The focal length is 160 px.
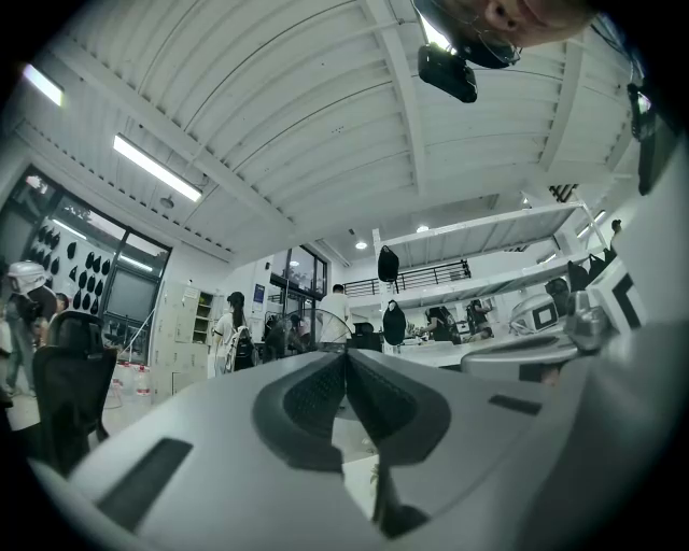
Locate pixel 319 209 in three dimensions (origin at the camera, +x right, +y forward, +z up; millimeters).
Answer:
(-360, 2220, 906)

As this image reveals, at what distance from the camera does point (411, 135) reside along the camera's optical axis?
1079 millimetres

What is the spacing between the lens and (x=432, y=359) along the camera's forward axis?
0.790 m

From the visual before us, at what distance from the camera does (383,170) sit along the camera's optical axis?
165.4cm

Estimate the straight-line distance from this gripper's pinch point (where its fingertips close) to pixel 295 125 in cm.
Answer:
179.9

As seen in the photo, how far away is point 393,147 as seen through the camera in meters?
1.391

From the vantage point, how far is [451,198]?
166.1 centimetres

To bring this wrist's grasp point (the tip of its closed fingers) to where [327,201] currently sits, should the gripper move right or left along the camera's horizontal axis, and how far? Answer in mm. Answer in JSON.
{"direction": "left", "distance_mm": 232}

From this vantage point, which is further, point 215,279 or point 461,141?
point 215,279

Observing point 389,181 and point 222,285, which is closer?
point 389,181

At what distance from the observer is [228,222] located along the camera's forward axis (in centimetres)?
228.3

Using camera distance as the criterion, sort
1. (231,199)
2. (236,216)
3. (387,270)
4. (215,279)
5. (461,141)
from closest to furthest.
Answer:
(387,270) < (461,141) < (231,199) < (236,216) < (215,279)

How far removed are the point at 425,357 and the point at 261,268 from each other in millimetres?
4138

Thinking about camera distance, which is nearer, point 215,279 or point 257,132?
point 257,132

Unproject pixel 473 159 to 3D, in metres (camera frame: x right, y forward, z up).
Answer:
(1.508, 1.365, 1.321)

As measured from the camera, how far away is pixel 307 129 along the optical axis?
3.930 feet

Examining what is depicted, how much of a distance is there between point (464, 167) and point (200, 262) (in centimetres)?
451.3

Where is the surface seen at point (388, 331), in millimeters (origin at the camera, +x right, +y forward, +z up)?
(256, 899, -351)

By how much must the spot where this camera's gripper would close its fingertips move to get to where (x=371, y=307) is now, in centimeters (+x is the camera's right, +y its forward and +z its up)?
(123.7, 702.8, -152.7)

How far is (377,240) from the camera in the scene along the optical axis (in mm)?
1227

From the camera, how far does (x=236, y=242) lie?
9.321ft

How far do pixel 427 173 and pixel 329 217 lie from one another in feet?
4.579

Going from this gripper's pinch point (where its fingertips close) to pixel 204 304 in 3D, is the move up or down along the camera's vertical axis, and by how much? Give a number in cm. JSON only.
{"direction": "down", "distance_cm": 49.3}

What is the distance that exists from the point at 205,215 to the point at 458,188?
366.4 cm

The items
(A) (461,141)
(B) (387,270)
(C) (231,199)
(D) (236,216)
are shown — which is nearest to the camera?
(B) (387,270)

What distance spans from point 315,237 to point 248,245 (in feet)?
5.265

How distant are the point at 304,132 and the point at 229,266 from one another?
3.123 metres
